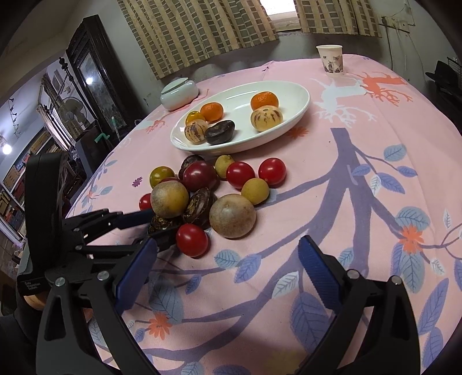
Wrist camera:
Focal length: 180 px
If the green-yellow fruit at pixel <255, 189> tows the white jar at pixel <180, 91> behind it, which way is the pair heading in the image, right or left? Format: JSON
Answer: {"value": "right"}
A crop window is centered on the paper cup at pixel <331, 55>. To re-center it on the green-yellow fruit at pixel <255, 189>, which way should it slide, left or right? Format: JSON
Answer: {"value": "left"}
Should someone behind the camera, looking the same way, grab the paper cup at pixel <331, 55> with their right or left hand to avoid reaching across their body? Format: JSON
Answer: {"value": "right"}
